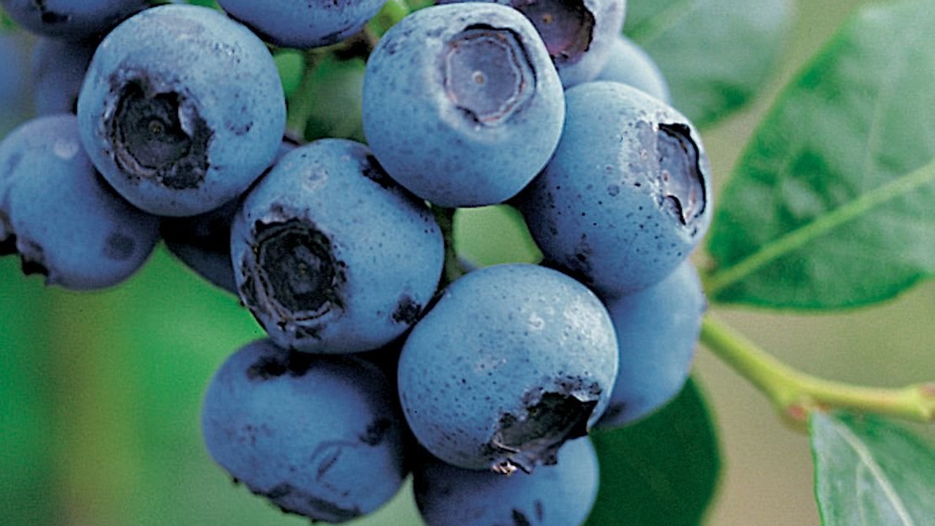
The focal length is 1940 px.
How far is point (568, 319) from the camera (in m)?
0.140
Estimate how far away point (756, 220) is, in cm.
19.0
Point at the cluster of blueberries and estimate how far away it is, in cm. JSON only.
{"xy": [378, 196], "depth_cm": 14.1}
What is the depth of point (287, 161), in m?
0.143
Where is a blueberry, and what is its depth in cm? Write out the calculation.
Location: (180, 109)
Edges: (175, 215), (185, 4)
Size in the image = √((185 − 175)² + (215 − 4)²) = 211 px
True size ≈ 1.5 cm
Distance from the camera = focal length × true size / size in the image = 1940 × 1.5 / 211 = 13.8 cm
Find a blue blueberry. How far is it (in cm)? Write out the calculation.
Location: (508, 368)
Edges: (413, 431), (603, 305)
Size in the image = √((603 − 413)² + (431 − 305)²) = 228 px
True size ≈ 1.7 cm
Distance from the camera = focal length × true size / size in the image = 1940 × 1.7 / 228 = 14.5 cm
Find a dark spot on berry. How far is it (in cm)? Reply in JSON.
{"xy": [158, 136], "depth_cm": 14.2}
